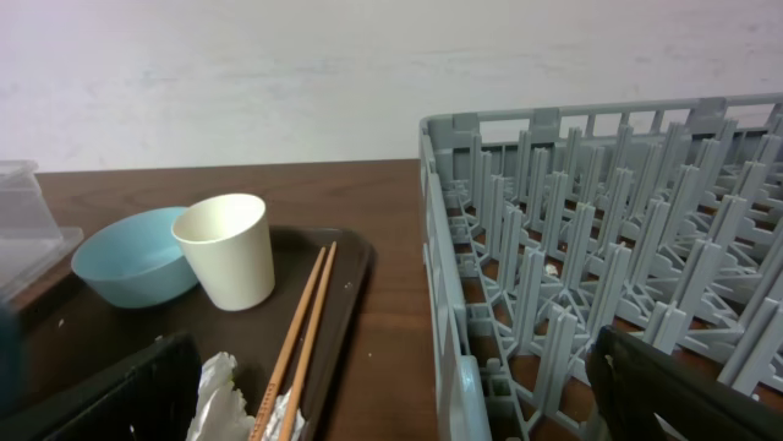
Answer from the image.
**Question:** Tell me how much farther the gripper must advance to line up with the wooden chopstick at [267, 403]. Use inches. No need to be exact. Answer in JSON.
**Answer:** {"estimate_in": 5}

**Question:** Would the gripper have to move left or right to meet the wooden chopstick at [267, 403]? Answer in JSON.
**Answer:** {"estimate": "left"}

